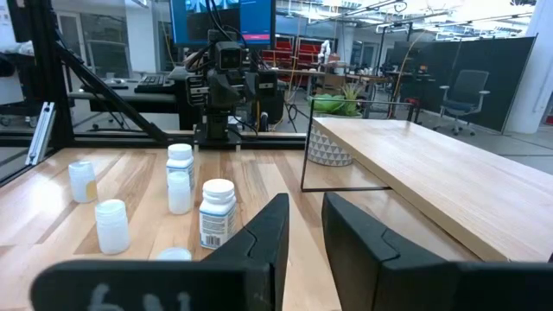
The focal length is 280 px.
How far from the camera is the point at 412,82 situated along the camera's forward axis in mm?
4242

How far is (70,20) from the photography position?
3596mm

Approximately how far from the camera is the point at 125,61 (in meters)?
3.967

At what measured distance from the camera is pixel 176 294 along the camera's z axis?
1.35 inches

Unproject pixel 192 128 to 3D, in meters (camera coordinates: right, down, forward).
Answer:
(-0.390, -0.128, 1.263)

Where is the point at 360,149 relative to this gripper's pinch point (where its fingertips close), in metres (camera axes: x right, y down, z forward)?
(0.089, -0.028, 0.232)

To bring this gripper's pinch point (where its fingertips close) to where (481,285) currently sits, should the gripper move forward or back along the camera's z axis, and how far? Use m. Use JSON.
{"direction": "back", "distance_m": 0.074}

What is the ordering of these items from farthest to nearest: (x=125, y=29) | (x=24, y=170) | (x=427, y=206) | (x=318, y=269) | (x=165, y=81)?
(x=125, y=29), (x=165, y=81), (x=24, y=170), (x=318, y=269), (x=427, y=206)

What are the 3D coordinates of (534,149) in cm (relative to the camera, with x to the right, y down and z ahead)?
(300.6, -8.9, 325.6)

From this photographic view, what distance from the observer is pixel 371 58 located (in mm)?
4554

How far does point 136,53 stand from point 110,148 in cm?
390.9

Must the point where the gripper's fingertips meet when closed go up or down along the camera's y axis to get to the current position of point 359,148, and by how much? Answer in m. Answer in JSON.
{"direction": "up", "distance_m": 0.029}

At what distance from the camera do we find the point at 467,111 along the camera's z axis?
12.429 ft

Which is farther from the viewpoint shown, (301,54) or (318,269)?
(301,54)

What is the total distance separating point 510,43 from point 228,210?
481.0 cm

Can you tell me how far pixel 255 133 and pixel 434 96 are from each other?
4314mm

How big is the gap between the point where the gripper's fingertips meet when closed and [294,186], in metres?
0.472

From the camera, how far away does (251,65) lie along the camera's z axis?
59.4 cm

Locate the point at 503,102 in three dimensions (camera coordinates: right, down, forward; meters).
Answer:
(3.067, -0.740, 3.782)

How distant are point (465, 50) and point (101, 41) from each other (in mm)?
5143

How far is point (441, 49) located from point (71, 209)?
5052mm

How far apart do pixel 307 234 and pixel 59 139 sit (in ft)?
2.321

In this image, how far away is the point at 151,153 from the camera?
2.348ft

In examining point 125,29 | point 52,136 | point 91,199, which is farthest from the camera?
point 125,29

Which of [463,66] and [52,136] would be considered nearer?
[52,136]

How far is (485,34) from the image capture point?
4292 mm

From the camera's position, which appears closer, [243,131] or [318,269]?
[318,269]
